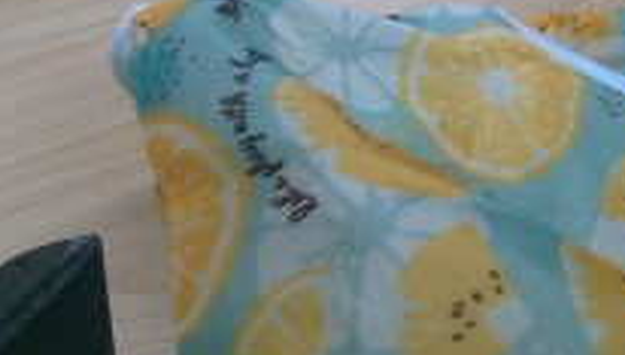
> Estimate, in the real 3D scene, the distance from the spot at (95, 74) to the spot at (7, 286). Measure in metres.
0.19 metres
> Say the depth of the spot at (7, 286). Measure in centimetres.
8 centimetres
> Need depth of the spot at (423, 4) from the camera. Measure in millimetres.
283 millimetres
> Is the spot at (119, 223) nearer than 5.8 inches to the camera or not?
nope
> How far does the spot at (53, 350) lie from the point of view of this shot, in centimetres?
8 centimetres
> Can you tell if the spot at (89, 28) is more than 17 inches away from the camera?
nope
